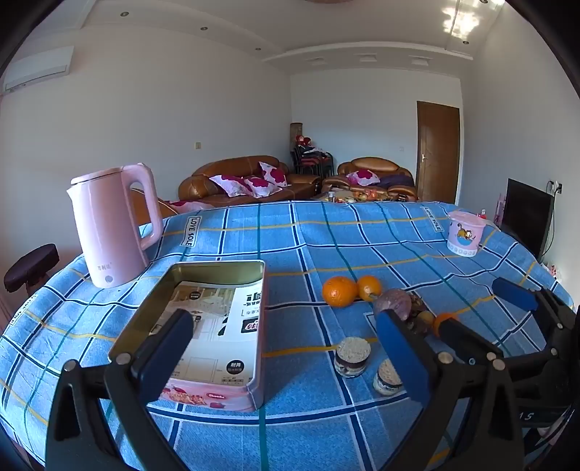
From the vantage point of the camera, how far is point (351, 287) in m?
0.277

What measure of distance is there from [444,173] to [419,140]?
31.31 inches

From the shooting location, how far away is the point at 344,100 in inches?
139.84

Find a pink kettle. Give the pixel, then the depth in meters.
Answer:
[112,228], 0.313 meters

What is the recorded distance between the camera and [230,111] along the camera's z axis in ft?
9.170

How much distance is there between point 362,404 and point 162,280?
0.946 feet

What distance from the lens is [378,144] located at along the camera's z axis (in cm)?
361.9

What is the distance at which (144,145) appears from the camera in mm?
1867

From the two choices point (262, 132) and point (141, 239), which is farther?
point (262, 132)

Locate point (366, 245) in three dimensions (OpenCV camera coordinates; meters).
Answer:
(0.174, -0.004, 0.443)

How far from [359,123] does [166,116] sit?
3.396 metres

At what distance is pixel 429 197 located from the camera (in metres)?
3.541

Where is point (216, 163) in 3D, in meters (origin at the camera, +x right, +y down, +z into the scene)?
(-0.863, -1.094, 2.628)

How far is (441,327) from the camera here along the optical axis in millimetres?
115

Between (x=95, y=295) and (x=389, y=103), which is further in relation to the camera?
(x=389, y=103)

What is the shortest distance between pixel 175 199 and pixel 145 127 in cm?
96.1

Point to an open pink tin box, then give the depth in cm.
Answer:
(203, 326), 25.6 cm

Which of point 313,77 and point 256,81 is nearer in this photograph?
point 256,81

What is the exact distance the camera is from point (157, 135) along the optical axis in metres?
1.961
